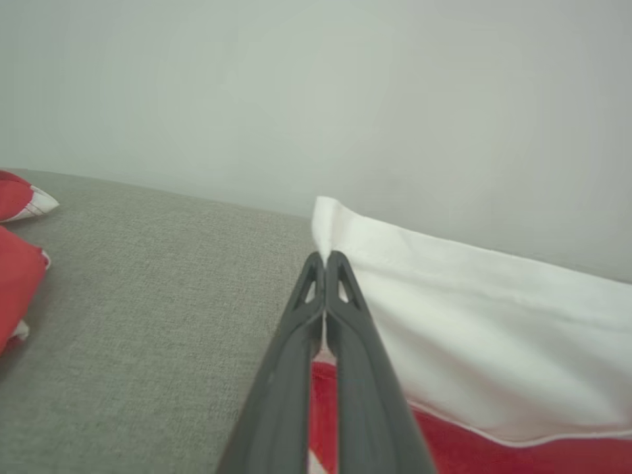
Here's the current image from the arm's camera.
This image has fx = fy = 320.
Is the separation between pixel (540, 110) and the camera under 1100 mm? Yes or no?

yes

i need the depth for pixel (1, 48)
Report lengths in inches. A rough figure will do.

around 15 in

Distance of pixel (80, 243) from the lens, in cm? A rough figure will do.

around 23 cm

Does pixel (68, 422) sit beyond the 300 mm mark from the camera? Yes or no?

no

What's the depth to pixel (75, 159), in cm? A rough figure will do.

around 47 cm

